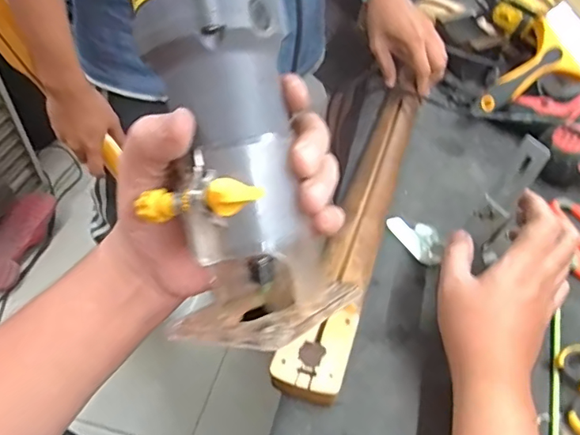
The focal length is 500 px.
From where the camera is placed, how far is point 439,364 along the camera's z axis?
1.394 feet

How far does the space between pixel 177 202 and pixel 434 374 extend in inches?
10.87

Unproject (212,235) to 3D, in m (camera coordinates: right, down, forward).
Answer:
(-0.040, 0.009, 0.262)

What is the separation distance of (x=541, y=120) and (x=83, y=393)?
53.9 centimetres

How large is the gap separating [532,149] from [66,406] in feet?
1.297

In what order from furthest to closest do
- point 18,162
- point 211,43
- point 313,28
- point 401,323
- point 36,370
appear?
point 18,162, point 313,28, point 401,323, point 36,370, point 211,43

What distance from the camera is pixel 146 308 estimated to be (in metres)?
0.337

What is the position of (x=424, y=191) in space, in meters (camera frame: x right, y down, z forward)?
(0.158, -0.030, 0.578)

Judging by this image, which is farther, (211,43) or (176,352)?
(176,352)

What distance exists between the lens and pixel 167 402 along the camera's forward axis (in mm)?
1164

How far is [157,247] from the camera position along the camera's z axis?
12.35 inches

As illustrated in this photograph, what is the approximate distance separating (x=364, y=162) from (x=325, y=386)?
27.9cm

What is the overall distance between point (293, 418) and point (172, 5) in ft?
1.002

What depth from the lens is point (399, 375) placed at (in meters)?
0.413

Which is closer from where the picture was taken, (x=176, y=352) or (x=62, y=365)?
(x=62, y=365)

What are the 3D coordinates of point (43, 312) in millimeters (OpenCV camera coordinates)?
(-159, 61, 331)

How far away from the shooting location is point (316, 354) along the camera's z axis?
0.400 m

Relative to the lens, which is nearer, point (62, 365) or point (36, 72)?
point (62, 365)

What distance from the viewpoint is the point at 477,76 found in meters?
0.727

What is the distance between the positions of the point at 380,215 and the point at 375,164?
7.8cm

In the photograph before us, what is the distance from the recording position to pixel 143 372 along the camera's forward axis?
120.9cm

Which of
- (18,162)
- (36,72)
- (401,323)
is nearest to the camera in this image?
(401,323)

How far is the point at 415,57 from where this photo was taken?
25.54 inches
